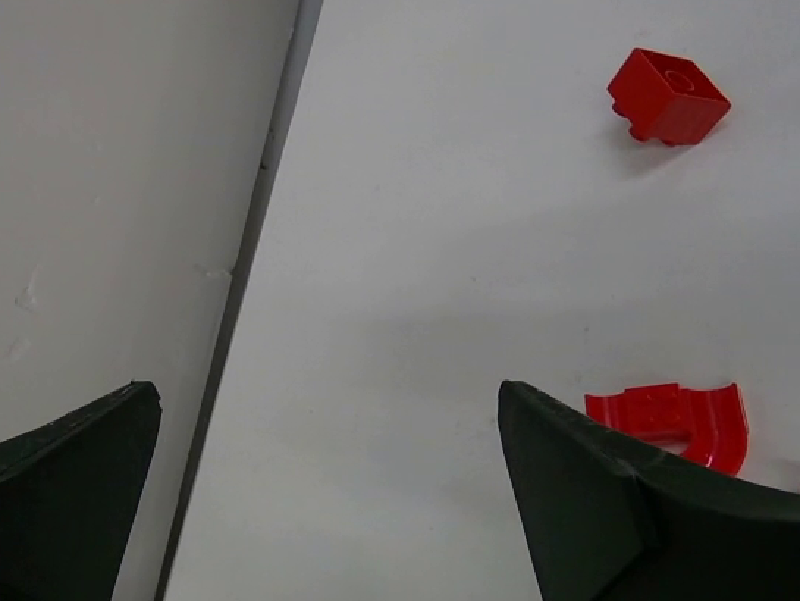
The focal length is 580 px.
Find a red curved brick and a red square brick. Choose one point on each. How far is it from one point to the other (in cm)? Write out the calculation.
Red curved brick: pixel (678, 418), depth ≈ 19.3 cm
Red square brick: pixel (665, 93), depth ≈ 21.3 cm
Offset in the image plane ≈ 11.9 cm
Depth offset = 21.3 - 19.3 = 2.0 cm
Distance = √(offset in the image plane² + depth offset²) = √(11.9² + 2.0²) = 12.1 cm
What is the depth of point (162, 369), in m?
0.450
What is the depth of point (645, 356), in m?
0.220
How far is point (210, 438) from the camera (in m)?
0.370
